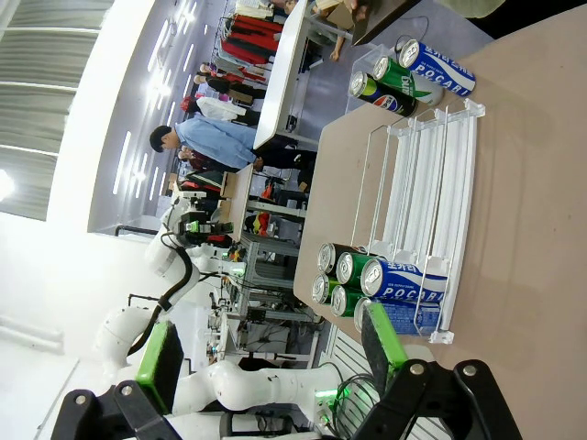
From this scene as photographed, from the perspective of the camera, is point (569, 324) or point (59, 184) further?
point (59, 184)

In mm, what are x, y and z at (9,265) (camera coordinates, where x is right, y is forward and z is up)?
(-3379, 2913, -460)

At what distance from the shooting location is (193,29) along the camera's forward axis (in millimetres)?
4785

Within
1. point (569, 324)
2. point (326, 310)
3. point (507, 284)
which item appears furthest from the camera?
point (326, 310)

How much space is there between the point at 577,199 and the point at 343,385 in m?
0.820

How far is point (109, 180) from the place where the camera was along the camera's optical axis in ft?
12.036

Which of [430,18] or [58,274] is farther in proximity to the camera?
[58,274]

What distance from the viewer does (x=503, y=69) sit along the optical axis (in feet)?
1.388

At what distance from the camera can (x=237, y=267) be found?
2.570m

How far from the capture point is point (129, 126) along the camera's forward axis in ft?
12.513

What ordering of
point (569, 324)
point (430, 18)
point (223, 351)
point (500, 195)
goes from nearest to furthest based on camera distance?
point (569, 324) < point (500, 195) < point (430, 18) < point (223, 351)

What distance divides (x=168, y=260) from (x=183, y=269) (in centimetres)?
5.9

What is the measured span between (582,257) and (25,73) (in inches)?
185.48

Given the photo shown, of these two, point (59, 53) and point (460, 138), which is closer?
point (460, 138)

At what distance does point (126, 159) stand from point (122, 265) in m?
1.458

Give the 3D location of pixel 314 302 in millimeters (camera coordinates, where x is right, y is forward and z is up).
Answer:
(57, 961, -223)

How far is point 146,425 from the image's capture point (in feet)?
0.246

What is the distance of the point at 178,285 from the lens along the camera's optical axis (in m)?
0.913

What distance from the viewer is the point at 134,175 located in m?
4.384

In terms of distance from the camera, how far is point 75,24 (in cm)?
288.4

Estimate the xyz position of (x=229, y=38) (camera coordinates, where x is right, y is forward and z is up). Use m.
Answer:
(-0.756, 3.437, 2.190)

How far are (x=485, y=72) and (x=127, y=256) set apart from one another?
3770 millimetres

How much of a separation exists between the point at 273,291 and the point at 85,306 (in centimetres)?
227.7
